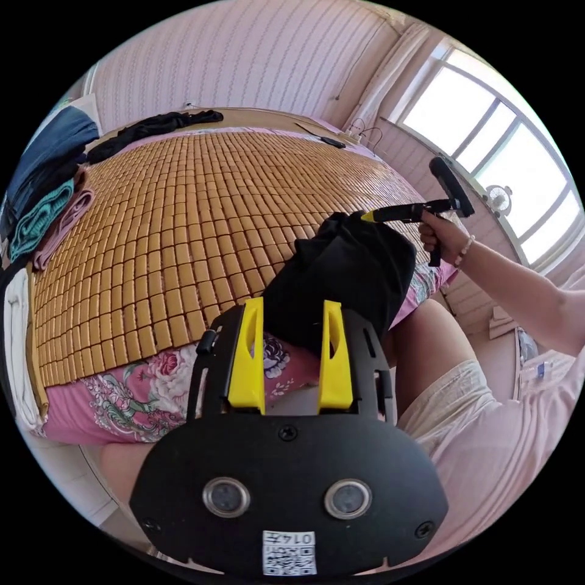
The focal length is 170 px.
<question>Tell me how far into the scene point (170, 267) sits, measured from the camera. Measure in cm. No need to be exact. Write numbers in words.</question>
<answer>Twenty centimetres.</answer>
<question>Need depth of point (225, 301) from the camera. Measure in cm. No need to be exact. Write numbers in words.</question>
<answer>Twenty-one centimetres.</answer>
<question>depth check: point (432, 358) beyond point (386, 158)?</question>
<answer>No.</answer>
<question>How far off is point (298, 343) from point (388, 166)? Measure in cm. No need to be exact. Write numbers in words.</question>
<answer>One hundred thirty-five centimetres.</answer>
<question>Which of point (248, 239) and point (298, 343) is the camera farther from?</question>
<answer>Point (248, 239).</answer>
<question>Kindly provide the distance between point (225, 301) and point (432, 358). Measure in cm. No need to be exact. Write numbers in words.</question>
<answer>Thirty-eight centimetres.</answer>
<question>Using depth, how far is point (386, 158) from point (170, 267)? Measure in cm. No need to be exact. Write numbers in words.</question>
<answer>Two hundred four centimetres.</answer>
<question>What distance is point (388, 166) from the camera at? Measure in cm. No need to be exact. Write numbers in words.</question>
<answer>Eighty-eight centimetres.</answer>
